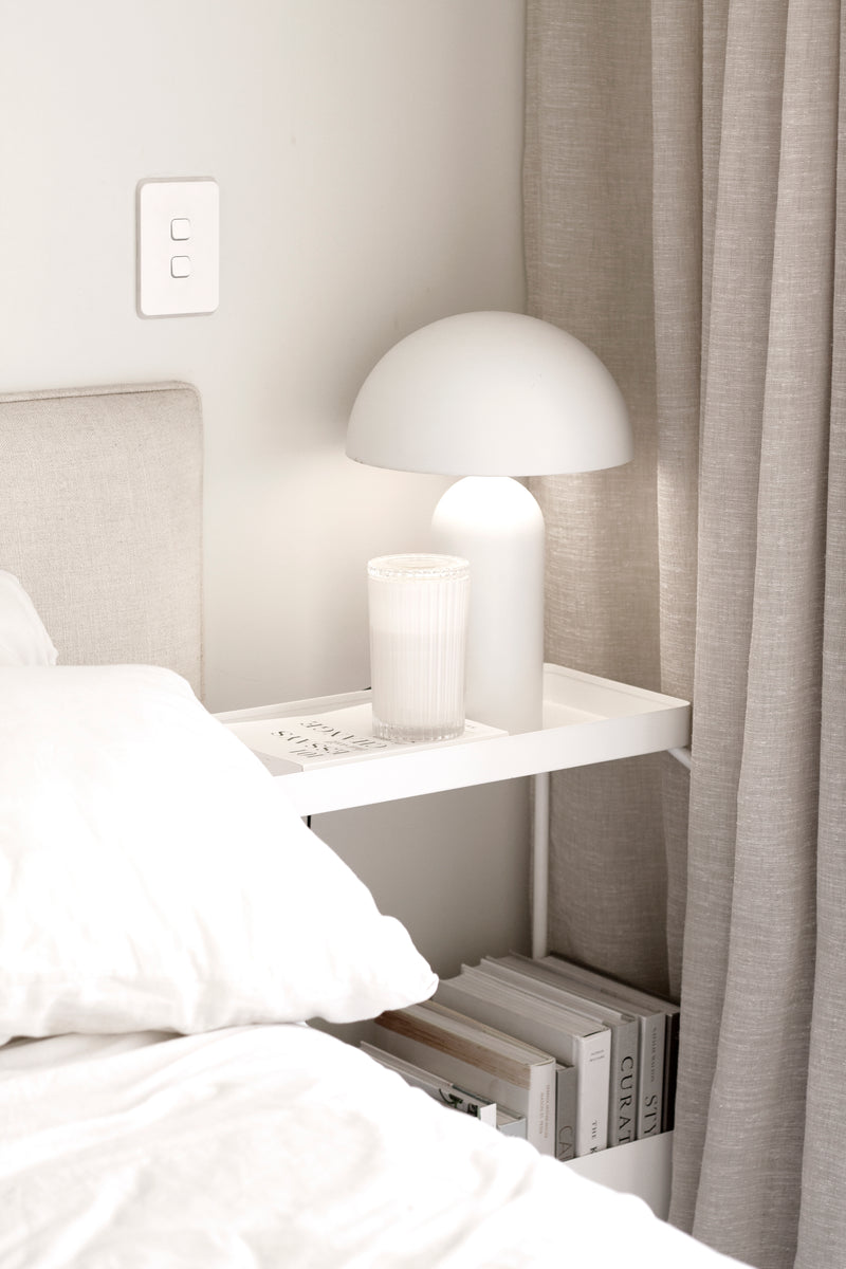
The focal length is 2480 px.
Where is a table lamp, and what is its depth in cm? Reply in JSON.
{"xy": [491, 442], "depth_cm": 204.1}
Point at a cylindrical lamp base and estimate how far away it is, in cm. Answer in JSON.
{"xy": [498, 595], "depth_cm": 213.2}
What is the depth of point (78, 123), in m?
2.074
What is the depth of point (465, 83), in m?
2.294
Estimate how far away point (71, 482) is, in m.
2.068
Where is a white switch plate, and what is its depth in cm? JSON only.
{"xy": [166, 247], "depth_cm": 213.1}
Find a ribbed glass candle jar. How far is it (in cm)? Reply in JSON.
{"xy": [418, 645], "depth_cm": 205.2}
